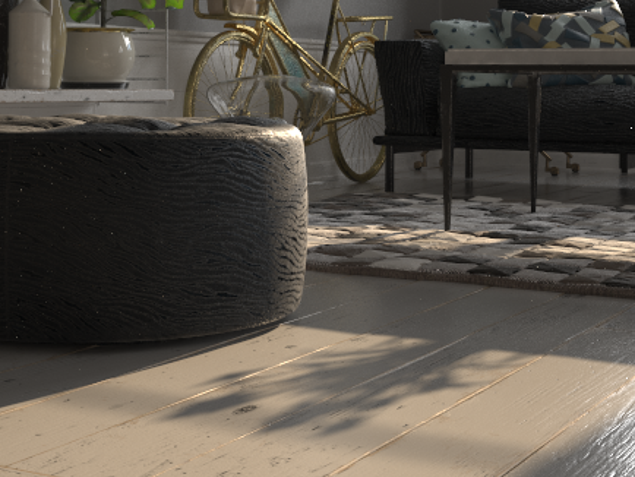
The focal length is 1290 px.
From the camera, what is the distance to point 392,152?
4946mm

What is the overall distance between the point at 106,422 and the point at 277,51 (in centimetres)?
326

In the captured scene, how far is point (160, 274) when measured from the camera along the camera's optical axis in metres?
1.99

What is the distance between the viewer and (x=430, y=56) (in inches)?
192

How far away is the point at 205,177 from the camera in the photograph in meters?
2.02

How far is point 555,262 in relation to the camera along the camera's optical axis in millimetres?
2881

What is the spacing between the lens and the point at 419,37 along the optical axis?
6.16 m

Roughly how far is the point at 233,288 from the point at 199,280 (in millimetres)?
67

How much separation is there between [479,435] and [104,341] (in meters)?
0.67

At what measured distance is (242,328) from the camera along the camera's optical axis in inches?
83.0

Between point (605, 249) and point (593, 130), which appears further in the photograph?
point (593, 130)

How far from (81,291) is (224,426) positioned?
469 millimetres

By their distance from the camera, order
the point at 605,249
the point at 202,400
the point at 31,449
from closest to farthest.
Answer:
the point at 31,449 < the point at 202,400 < the point at 605,249

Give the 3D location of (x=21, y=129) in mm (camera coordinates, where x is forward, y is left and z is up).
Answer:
(2046, 471, 173)

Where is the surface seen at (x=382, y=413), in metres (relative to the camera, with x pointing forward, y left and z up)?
(1.67, -0.08, -0.22)

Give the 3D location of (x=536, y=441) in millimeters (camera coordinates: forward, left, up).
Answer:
(1549, -254, -233)

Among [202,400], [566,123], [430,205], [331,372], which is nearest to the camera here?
[202,400]

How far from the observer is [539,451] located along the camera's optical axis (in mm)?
1511

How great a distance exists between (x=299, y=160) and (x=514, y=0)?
324 cm

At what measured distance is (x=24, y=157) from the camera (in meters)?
1.96

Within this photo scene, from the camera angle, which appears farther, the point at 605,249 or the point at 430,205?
the point at 430,205

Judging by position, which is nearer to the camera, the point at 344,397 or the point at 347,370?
the point at 344,397

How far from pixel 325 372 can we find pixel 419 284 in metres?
0.85
